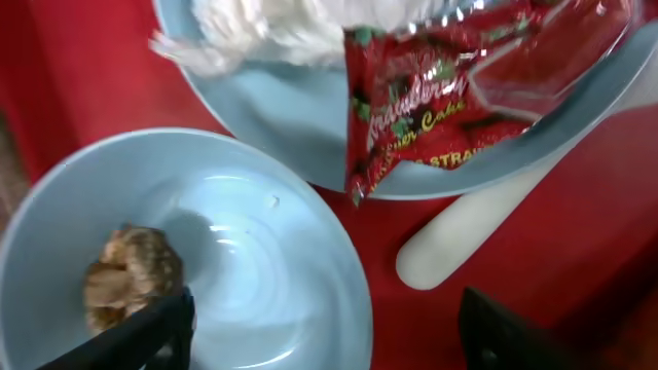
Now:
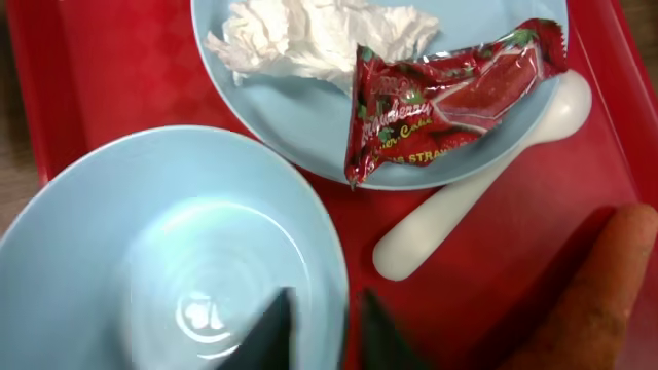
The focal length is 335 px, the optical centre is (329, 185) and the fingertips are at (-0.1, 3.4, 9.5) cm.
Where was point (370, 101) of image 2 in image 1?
[376, 91]
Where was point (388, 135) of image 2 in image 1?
[405, 127]
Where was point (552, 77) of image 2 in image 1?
[652, 22]
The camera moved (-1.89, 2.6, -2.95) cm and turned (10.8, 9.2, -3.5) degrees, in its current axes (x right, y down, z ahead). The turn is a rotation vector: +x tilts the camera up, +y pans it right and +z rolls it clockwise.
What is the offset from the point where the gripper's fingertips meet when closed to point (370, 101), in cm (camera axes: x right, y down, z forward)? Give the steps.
In image 1: (376, 91)
Lens distortion: small
With the camera's turn undone = (376, 91) rotated by (-10.8, -9.2, 3.5) degrees = (325, 158)
Shift in y = 158 - 101 = 57 px
Pixels from centre = 158 - 185 = -27 px
Depth = (focal length * move down - pixels from centre * move ahead) / shift = (335 * 2.6 - (-27) * (-2.95)) / 57 = (871 - 79.65) / 57 = 791.35 / 57 = 13.9 cm
Right of the camera = (x - centre x) * depth / focal length = (370 - 329) * 13.9 / 335 = 1.7 cm
Down from the camera = (y - centre y) * depth / focal length = (101 - 185) * 13.9 / 335 = -3.5 cm
Offset = (right, down, depth) - fingertips = (1.7, -3.5, 13.9) - (-0.1, 3.4, 9.5) = (1.8, -6.9, 4.4) cm
If I closed now, would that point be between the fingertips? no
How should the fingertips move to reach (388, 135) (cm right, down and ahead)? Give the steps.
In image 1: (405, 127)
Lens distortion: small
With the camera's turn undone = (405, 127) rotated by (-10.8, -9.2, 3.5) degrees = (351, 194)
Shift in y = 194 - 135 = 59 px
Pixels from centre = 194 - 185 = 9 px
Depth = (focal length * move down - pixels from centre * move ahead) / shift = (335 * 2.6 - 9 * (-2.95)) / 59 = (871 - (-26.55)) / 59 = 897.55 / 59 = 15.2 cm
Right of the camera = (x - centre x) * depth / focal length = (388 - 329) * 15.2 / 335 = 2.7 cm
Down from the camera = (y - centre y) * depth / focal length = (135 - 185) * 15.2 / 335 = -2.3 cm
Offset = (right, down, depth) - fingertips = (2.7, -2.3, 15.2) - (-0.1, 3.4, 9.5) = (2.8, -5.7, 5.7) cm
If I closed now, would that point be between the fingertips? no
